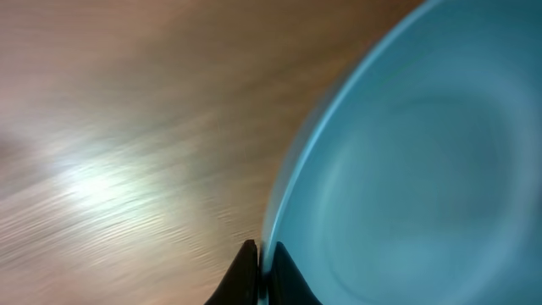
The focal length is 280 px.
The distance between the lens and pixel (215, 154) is 17.9 centimetres.
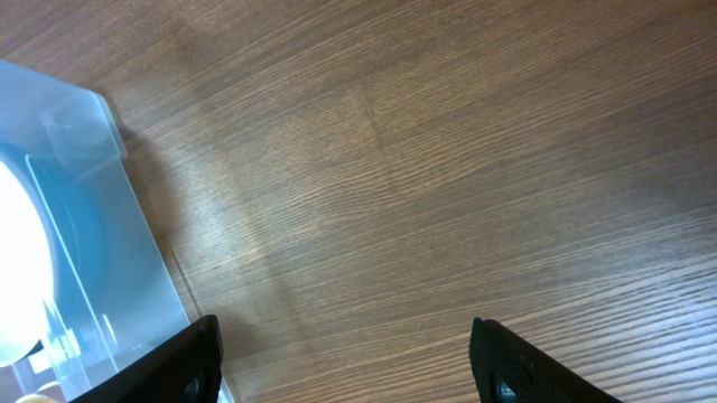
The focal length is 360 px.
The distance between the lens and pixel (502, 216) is 28.2 centimetres.
